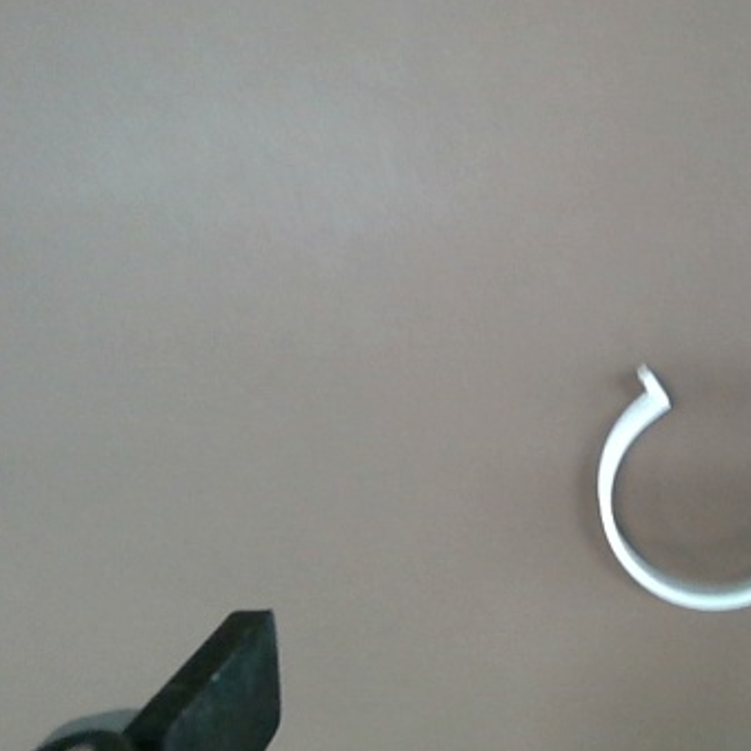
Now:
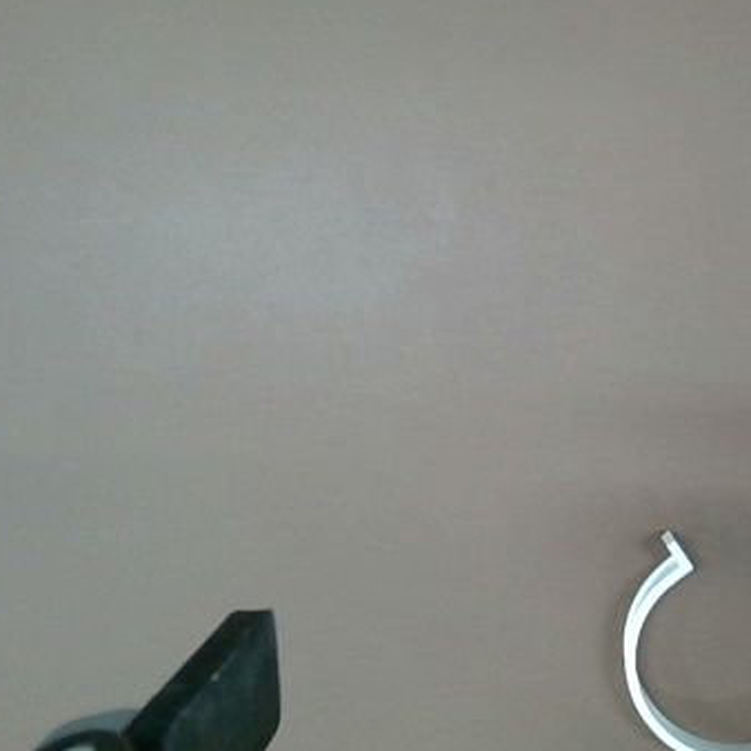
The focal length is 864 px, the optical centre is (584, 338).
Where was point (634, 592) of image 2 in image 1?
[609, 431]
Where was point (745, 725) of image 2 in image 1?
[722, 565]
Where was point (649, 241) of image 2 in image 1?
[621, 59]
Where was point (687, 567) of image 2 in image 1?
[664, 404]
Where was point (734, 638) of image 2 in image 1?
[712, 478]
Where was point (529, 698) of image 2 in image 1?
[502, 543]
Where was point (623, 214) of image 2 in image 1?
[593, 30]
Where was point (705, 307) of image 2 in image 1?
[681, 131]
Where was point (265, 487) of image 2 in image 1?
[217, 328]
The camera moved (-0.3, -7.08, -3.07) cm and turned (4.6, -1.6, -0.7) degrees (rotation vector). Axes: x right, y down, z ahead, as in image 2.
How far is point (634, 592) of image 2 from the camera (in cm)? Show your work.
In image 1: (609, 431)
Lens distortion: small
Without the rotation = (609, 431) rotated by (-4.6, 1.6, 0.7) degrees = (632, 503)
Parallax in y = 503 − 592 = -89 px
Pixels from centre = 503 − 338 = 165 px
Depth = (focal length × move down − pixels from centre × move ahead) ÷ parallax = (864 × (-7.08) − 165 × (-3.07)) ÷ (-89) = (-6117.12 − (-506.55)) ÷ (-89) = -5610.57 ÷ (-89) = 63.0 cm
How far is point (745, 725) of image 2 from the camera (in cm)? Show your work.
In image 1: (722, 565)
Lens distortion: small
Without the rotation = (722, 565) rotated by (-4.6, 1.6, 0.7) degrees = (747, 644)
Parallax in y = 644 − 725 = -81 px
Pixels from centre = 644 − 338 = 306 px
Depth = (focal length × move down − pixels from centre × move ahead) ÷ parallax = (864 × (-7.08) − 306 × (-3.07)) ÷ (-81) = (-6117.12 − (-939.42)) ÷ (-81) = -5177.7 ÷ (-81) = 63.9 cm
